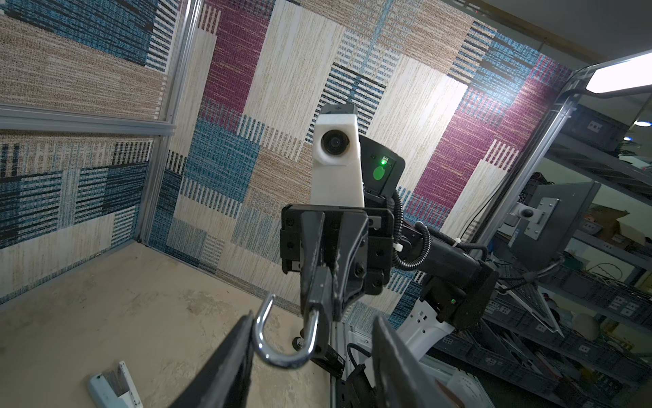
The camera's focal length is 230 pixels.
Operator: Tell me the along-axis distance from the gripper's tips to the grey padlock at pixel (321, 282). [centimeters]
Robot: 2.8
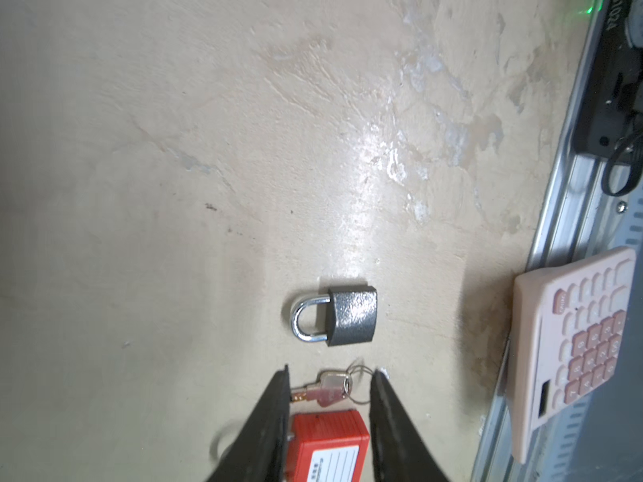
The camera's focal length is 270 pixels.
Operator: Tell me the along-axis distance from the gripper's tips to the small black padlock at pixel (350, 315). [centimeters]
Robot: 5.7
